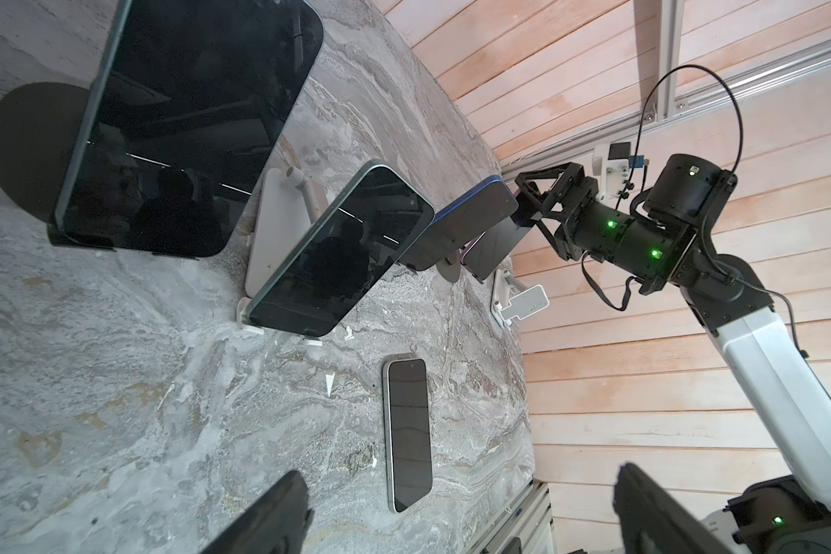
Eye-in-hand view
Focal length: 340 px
nearer of the phone located at (378, 215) and the white stand located at (508, 309): The phone
real distance the phone located at (378, 215) to the white stand located at (508, 309): 46 centimeters
